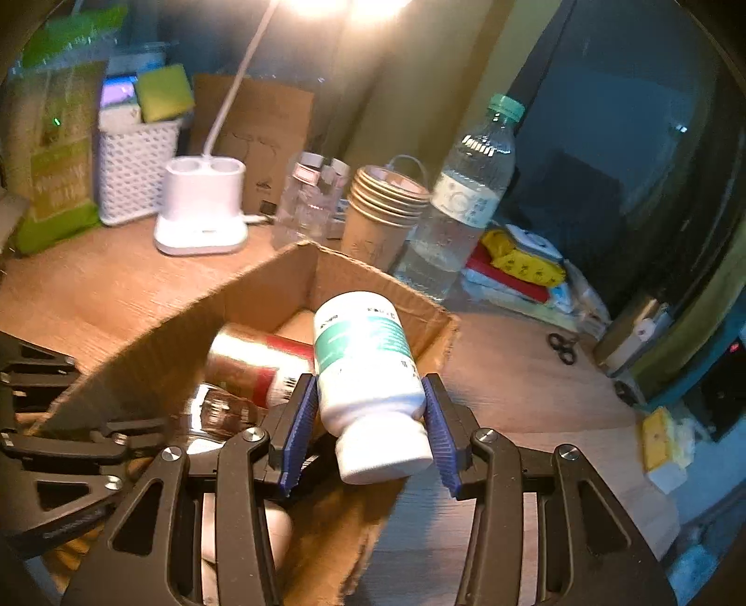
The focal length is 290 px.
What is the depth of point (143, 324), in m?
0.175
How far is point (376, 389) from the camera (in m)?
0.094
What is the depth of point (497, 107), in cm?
19.0
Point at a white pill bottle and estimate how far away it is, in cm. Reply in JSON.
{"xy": [371, 394], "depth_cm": 9.3}
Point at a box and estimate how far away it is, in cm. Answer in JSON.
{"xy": [151, 379], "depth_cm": 11.5}
